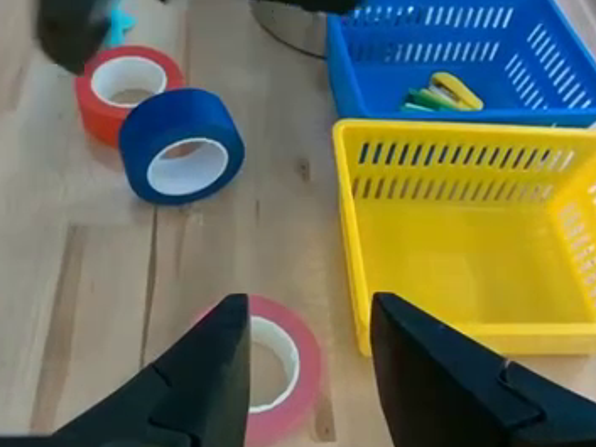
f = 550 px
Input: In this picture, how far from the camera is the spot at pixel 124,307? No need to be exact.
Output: About 26 cm
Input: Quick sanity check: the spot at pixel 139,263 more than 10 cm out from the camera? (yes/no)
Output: Yes
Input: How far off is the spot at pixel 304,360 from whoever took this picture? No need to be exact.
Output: About 23 cm
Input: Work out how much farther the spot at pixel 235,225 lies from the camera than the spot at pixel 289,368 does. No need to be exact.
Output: About 6 cm
